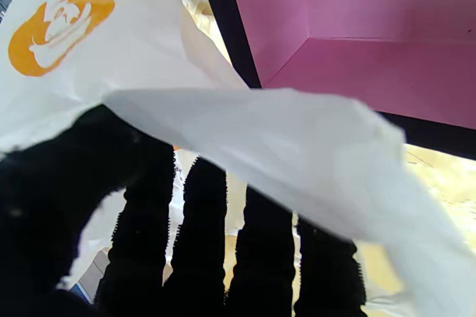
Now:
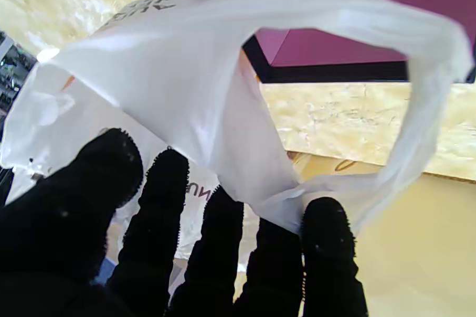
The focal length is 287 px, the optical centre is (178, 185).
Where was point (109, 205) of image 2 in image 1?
on the gripper
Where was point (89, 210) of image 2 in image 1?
on the gripper
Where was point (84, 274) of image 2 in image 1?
on the gripper
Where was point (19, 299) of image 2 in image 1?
on the gripper
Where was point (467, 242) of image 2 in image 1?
out of view
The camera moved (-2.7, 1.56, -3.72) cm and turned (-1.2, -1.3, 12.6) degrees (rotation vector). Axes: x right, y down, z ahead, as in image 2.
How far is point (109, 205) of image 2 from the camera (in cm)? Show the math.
Same point in image 1: it moves with the camera, so can't triangulate
Depth: about 7.1 cm
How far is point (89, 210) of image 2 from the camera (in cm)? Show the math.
Same point in image 1: it moves with the camera, so can't triangulate
Depth: about 6.5 cm
